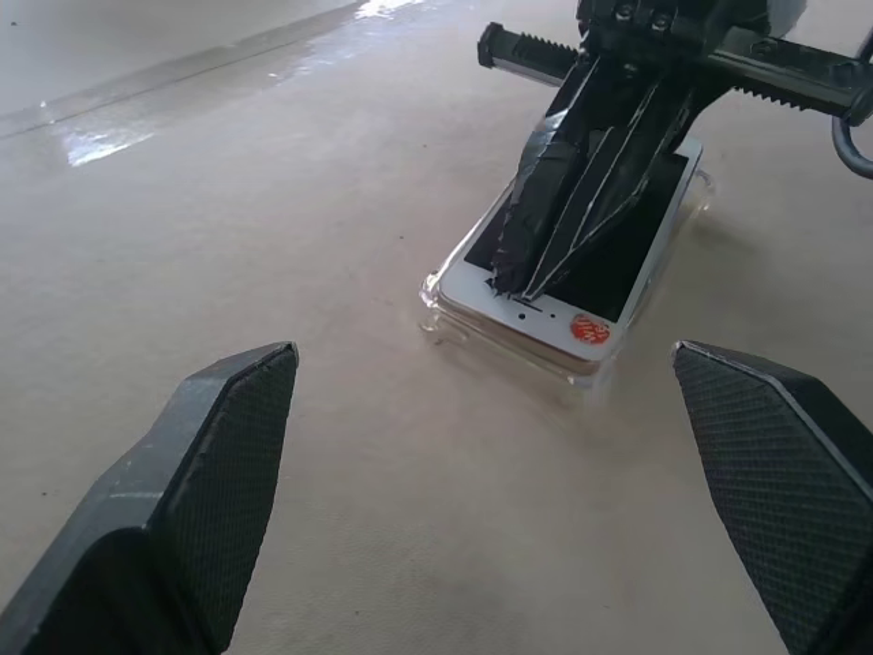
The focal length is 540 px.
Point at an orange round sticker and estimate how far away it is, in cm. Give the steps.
Pixel: (589, 329)
Opposite edges: (570, 322), (607, 338)
Apparent size = sqrt((607 - 570)^2 + (338 - 322)^2) = 40 px
Actual size: about 1.1 cm
Distance = focal length * actual size / apparent size = 540 * 1.1 / 40 = 14.8 cm
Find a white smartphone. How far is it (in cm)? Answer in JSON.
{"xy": [553, 307], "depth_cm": 15.5}
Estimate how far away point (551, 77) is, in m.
0.196
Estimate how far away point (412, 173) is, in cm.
21.3
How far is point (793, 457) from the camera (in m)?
0.068
